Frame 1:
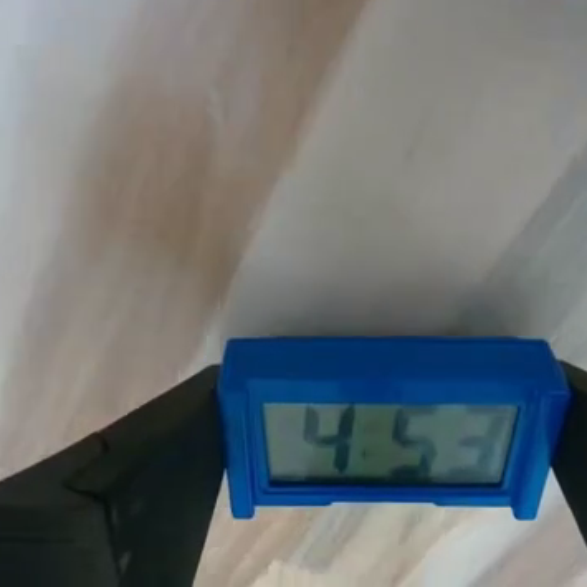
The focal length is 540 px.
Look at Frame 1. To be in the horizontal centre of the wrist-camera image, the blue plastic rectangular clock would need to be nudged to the left.
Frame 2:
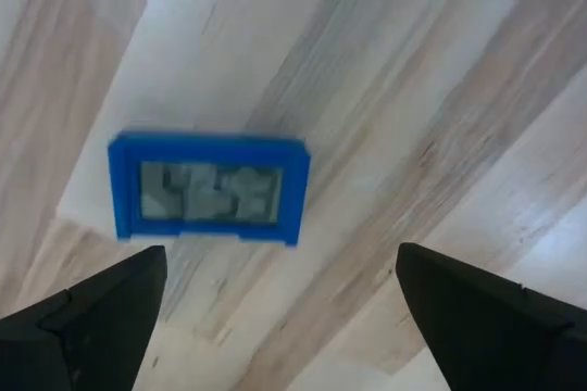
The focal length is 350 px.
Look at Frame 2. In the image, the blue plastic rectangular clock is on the left.
